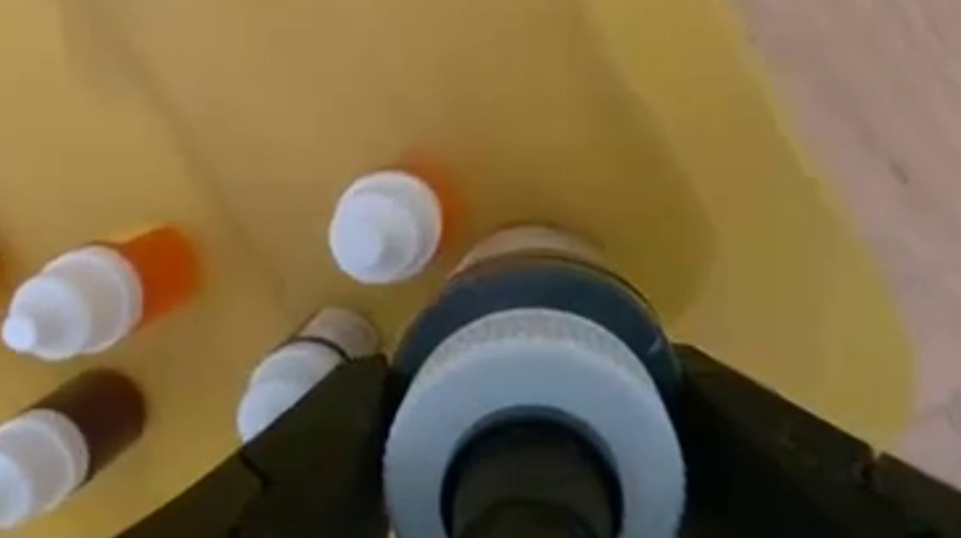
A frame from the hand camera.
farther of the food coloring bottle and the small bottles: the small bottles
grip width for one of the small bottles: 17 mm
